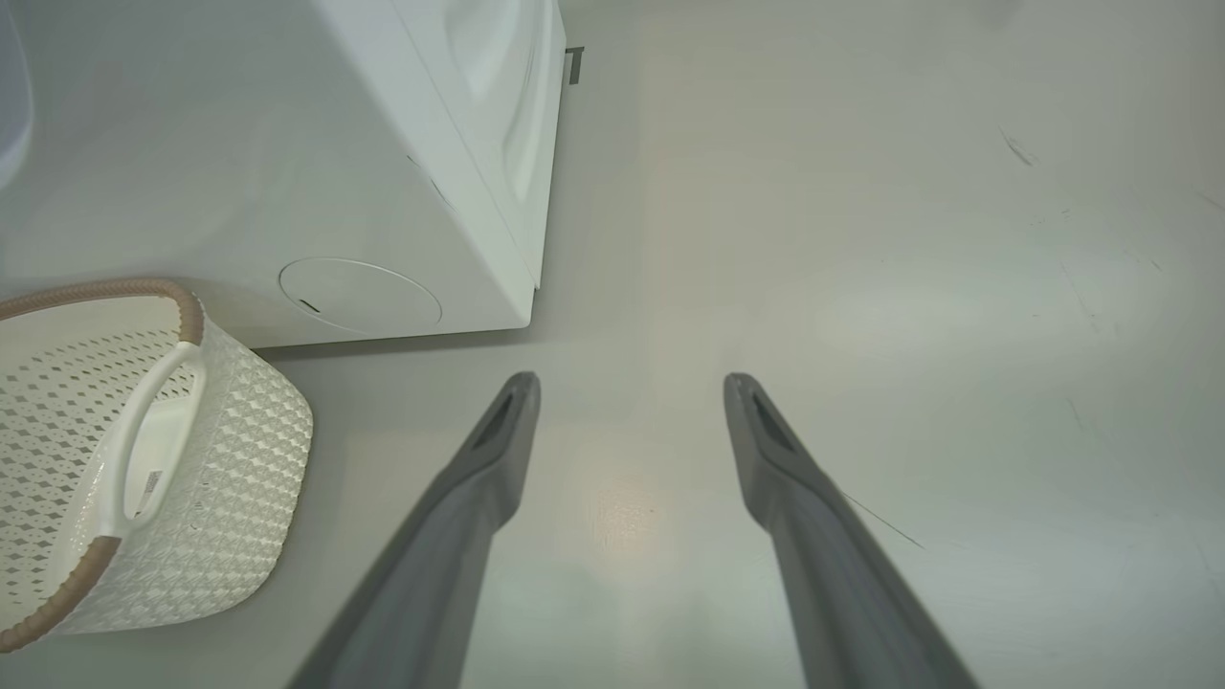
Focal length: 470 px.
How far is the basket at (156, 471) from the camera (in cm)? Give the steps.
Real span ≈ 23.2 cm
Edges: (156, 280), (156, 625)
Span in pixels = 625 - 280 = 345 px
Depth = focal length · real span / span in pixels = 470 · 23.2 / 345 = 31.6 cm
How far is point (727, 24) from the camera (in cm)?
61.5
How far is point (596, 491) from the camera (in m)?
0.36
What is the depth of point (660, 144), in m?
0.53
